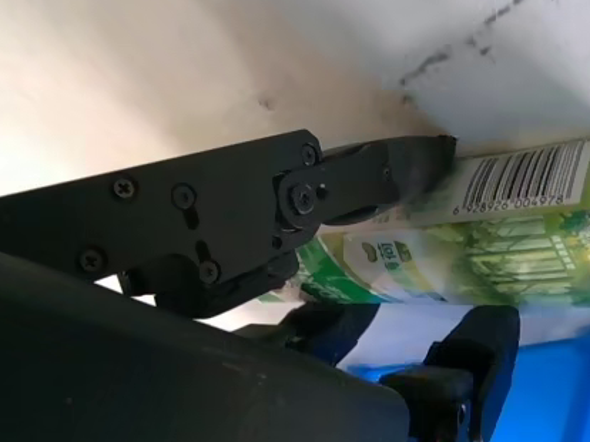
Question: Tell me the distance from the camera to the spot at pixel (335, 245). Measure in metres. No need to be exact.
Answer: Approximately 0.16 m

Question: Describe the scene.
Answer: Black jointed gripper fingers reach in from the left towards a package with a green and white printed label. The background is a pale, scuffed surface, with something bright blue in the lower right corner.

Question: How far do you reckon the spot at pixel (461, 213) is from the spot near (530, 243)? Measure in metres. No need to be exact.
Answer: Approximately 0.02 m

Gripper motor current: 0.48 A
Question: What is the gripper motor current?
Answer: The gripper motor current is 0.48 A.

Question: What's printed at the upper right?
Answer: It is a barcode with a row of digits beneath it.

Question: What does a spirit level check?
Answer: Whether a surface is level or plumb

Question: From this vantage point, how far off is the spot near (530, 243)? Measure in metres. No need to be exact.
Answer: Approximately 0.12 m

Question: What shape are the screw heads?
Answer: The screw heads are round.

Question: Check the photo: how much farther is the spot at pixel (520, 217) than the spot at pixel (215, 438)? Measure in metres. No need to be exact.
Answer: Approximately 0.06 m

